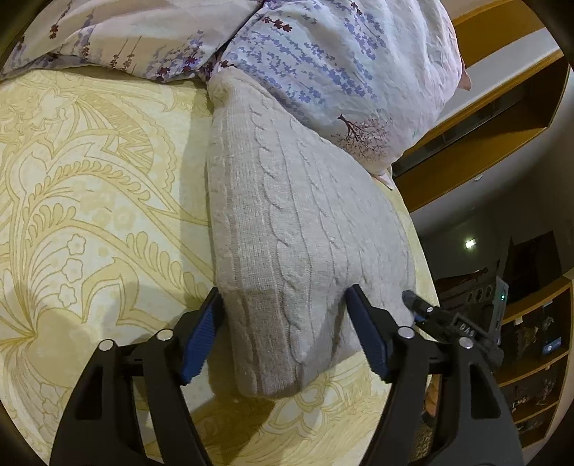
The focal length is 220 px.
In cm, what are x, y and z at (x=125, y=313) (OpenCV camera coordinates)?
(-7.4, 3.8, 7.7)

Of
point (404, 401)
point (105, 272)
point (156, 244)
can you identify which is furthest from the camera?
point (156, 244)

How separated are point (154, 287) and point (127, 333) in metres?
0.028

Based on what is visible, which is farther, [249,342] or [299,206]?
[299,206]

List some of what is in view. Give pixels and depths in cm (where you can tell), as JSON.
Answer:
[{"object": "floral pillow", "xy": [340, 64], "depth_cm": 18.0}, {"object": "yellow patterned bedspread", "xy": [90, 200]}]

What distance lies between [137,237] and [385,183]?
1.635 ft

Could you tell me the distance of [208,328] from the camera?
86mm

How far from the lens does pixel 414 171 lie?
1392 mm

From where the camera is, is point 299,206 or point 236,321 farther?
point 299,206

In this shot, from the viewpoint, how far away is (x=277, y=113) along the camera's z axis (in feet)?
0.537

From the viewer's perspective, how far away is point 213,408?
8.1cm

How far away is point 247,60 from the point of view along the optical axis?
0.529 feet

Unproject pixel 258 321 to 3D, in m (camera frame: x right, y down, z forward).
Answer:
(-0.012, 0.040, 0.091)

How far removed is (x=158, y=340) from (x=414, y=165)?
1.732 meters

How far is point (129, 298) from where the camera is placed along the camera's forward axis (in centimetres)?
8.1

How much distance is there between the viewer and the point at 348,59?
0.175m

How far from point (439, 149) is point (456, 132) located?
20.0 cm

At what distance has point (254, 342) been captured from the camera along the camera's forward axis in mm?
90
